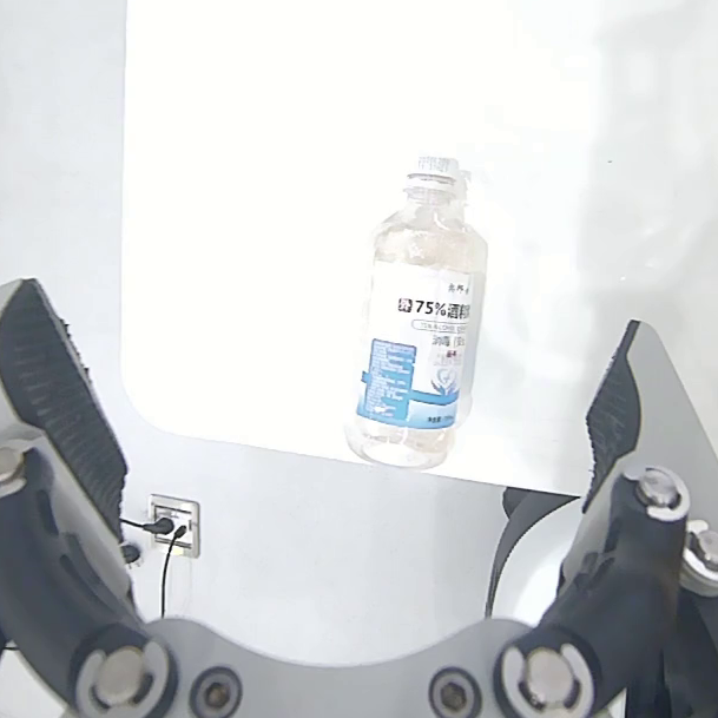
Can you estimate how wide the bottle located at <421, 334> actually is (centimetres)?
6.9 centimeters

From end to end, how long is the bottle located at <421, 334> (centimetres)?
17.9 centimeters

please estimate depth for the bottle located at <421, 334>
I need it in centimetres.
31.2 centimeters

